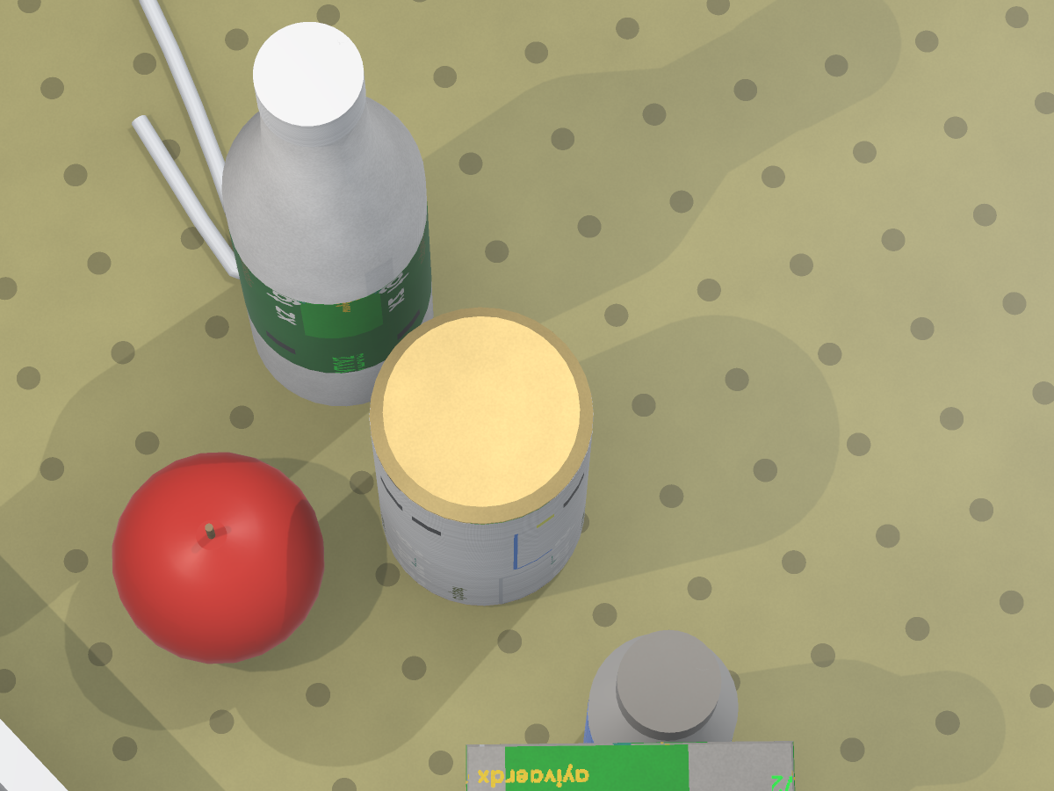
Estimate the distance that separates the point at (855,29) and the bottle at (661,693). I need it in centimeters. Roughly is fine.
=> 29 cm
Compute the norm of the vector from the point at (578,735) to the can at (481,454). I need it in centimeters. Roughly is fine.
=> 14 cm
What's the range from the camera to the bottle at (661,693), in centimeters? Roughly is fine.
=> 107 cm
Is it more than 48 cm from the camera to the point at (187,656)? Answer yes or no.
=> Yes
